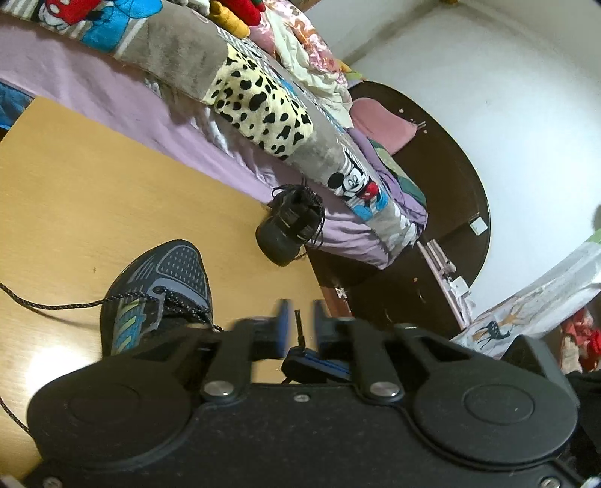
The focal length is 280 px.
[INFO] the surface at (266, 157) depth: 0.7 meters
[INFO] the surface at (496, 332) range from camera: 0.9 meters
[INFO] closer to viewer the surface at (384, 60) vs the surface at (512, 154): the surface at (512, 154)
